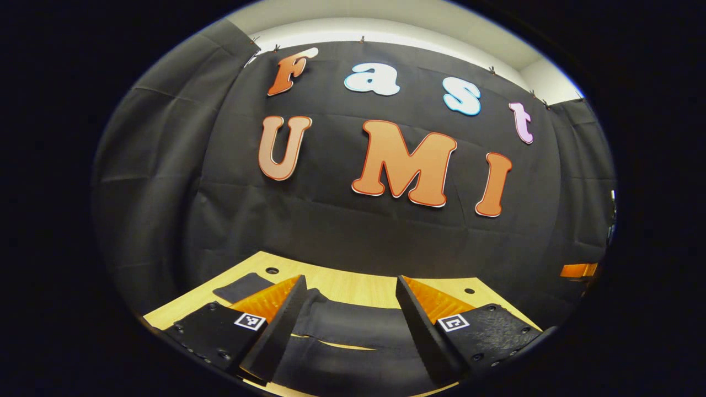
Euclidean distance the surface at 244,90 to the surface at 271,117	350 mm
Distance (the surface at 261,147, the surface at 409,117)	700 mm
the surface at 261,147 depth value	746 mm
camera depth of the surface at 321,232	772 mm
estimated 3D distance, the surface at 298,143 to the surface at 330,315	766 mm
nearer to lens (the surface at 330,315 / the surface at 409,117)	The surface at 330,315
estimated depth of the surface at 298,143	715 mm
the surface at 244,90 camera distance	679 mm
